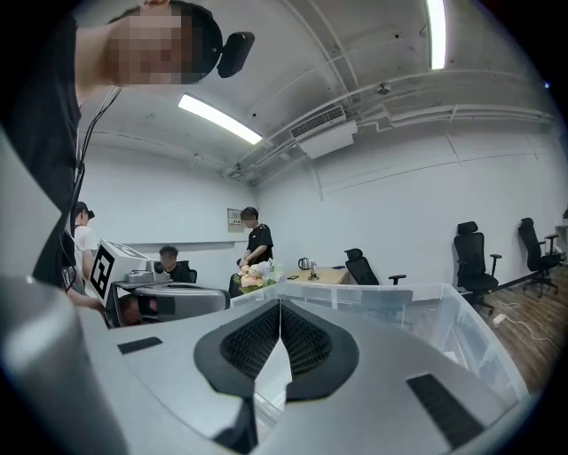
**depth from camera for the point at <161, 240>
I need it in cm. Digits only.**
174

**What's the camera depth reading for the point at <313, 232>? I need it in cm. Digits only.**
257

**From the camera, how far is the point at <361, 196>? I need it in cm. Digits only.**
206

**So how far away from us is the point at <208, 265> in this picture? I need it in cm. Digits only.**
234

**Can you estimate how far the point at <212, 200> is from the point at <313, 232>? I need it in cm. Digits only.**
217

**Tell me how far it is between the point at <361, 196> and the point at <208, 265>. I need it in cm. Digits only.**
306

